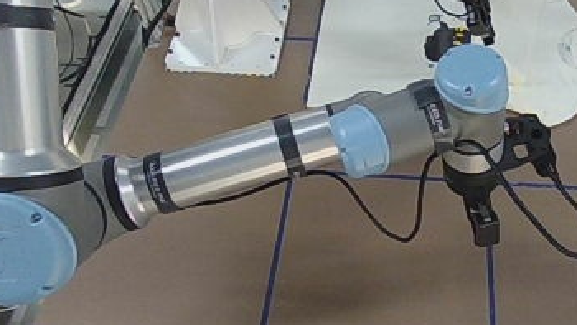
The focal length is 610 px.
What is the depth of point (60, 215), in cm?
58.8
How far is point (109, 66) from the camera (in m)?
2.527
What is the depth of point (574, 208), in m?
1.200
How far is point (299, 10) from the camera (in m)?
1.541
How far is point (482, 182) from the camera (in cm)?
74.9
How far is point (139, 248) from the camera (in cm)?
114.8
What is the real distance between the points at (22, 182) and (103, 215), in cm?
13.4
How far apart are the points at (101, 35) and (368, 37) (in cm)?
157.1
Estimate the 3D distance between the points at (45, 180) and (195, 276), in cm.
56.0
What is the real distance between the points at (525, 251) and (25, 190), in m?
0.850
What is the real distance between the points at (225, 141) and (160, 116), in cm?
66.5
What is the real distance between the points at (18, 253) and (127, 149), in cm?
74.7
